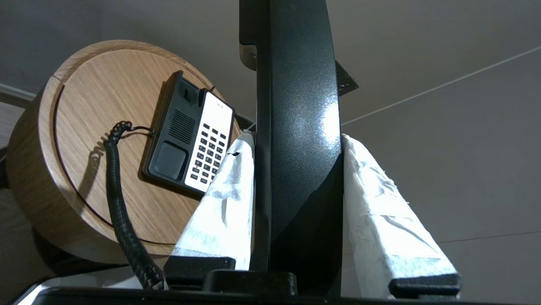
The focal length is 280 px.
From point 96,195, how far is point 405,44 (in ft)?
2.620

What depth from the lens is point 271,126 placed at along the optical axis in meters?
0.102

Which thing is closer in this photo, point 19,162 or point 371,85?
point 19,162

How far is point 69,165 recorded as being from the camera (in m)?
0.360

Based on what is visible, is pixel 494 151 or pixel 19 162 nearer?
pixel 19 162

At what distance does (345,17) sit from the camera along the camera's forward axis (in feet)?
2.083

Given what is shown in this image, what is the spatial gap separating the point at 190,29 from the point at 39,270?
2.564ft

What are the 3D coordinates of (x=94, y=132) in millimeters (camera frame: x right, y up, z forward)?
(-261, 38, 401)

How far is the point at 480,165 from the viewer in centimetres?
82.4

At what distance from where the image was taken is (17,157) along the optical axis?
0.375 metres

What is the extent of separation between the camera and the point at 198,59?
27.73 inches

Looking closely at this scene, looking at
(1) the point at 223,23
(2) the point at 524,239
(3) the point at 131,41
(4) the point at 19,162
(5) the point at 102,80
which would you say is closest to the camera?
(4) the point at 19,162

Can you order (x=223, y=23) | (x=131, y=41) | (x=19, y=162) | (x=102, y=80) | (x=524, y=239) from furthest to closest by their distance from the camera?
1. (x=524, y=239)
2. (x=223, y=23)
3. (x=131, y=41)
4. (x=102, y=80)
5. (x=19, y=162)

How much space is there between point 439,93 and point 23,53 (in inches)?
47.58

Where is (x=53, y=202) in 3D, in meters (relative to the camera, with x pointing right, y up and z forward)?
(-0.290, -0.058, 0.360)

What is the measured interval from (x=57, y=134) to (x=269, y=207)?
0.391 m

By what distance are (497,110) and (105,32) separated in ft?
3.587

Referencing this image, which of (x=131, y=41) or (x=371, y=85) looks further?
(x=371, y=85)

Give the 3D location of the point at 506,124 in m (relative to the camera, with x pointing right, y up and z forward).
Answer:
(0.703, 0.101, 0.809)

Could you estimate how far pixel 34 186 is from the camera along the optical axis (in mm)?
363

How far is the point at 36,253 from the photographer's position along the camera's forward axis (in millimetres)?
764

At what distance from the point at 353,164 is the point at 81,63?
478 mm

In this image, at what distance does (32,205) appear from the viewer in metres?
0.383
